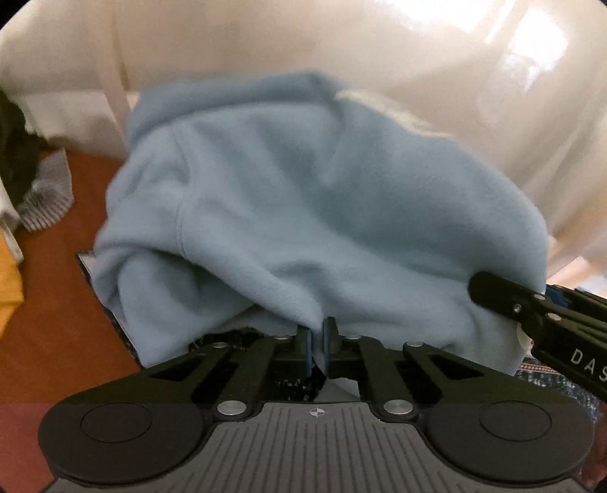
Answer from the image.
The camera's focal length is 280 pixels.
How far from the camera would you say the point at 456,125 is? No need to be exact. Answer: 27 cm
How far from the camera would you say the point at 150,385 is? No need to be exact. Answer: 6 cm
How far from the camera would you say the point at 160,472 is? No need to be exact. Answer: 3 cm
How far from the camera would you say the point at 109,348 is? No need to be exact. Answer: 19 cm
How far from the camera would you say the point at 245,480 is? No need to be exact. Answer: 4 cm
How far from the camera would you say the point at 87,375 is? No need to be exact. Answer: 17 cm
